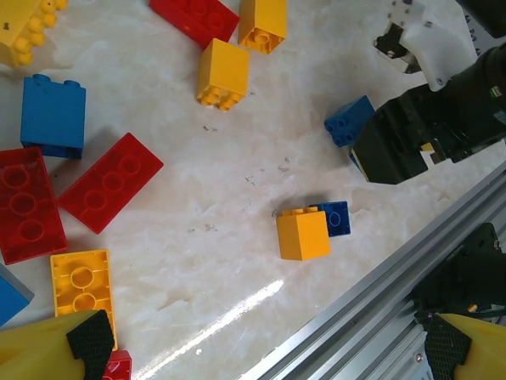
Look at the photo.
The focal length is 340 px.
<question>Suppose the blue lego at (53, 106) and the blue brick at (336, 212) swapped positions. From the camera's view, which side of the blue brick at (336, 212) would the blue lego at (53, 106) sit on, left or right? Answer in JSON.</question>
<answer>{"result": "right"}</answer>
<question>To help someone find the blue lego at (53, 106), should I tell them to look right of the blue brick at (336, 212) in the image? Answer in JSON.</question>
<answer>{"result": "no"}</answer>
